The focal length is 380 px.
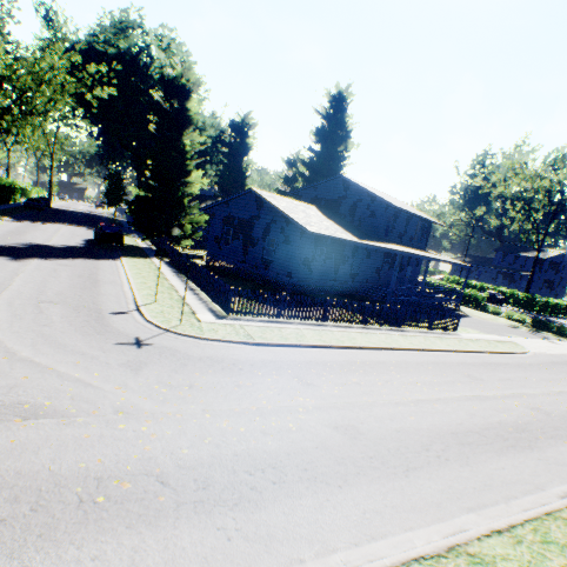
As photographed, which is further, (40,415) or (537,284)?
(537,284)

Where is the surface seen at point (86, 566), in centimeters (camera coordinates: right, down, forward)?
(-223, 323, 426)

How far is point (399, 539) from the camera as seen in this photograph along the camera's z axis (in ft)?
17.7

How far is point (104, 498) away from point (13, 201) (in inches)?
2651

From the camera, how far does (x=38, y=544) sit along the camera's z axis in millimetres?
4439

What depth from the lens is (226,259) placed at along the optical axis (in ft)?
101

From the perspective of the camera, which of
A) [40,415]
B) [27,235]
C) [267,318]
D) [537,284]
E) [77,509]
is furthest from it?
[537,284]

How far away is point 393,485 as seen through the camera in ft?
21.9

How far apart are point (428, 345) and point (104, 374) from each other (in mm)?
14535

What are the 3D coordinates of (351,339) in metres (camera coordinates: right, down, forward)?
(3.00, 2.47, 16.28)

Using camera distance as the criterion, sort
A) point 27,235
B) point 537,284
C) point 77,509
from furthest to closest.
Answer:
point 537,284
point 27,235
point 77,509

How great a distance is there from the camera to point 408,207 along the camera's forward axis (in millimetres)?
37641

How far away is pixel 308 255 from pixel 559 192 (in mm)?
39801

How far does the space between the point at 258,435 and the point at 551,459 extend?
288 inches

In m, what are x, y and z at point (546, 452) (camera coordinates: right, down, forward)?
(6.73, 4.31, 9.08)

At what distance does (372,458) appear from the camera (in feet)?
24.4

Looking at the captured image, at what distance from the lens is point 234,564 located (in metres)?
4.57

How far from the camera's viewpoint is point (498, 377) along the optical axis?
594 inches

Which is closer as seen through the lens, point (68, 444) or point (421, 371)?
point (68, 444)

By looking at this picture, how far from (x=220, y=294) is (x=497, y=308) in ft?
105

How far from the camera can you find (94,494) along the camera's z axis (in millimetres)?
5321

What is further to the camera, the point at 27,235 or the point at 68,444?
the point at 27,235

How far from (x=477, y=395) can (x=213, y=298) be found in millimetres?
12206
